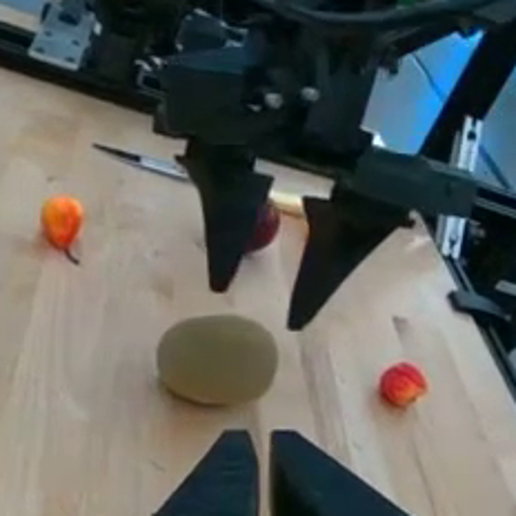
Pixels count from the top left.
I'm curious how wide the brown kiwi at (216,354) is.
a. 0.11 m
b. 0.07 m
b.

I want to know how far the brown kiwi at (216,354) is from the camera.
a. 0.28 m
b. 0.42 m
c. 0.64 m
b.

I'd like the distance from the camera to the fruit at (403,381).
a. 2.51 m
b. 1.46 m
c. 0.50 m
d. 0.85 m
c.

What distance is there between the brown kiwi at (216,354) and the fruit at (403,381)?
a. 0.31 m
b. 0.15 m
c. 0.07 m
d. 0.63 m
b.

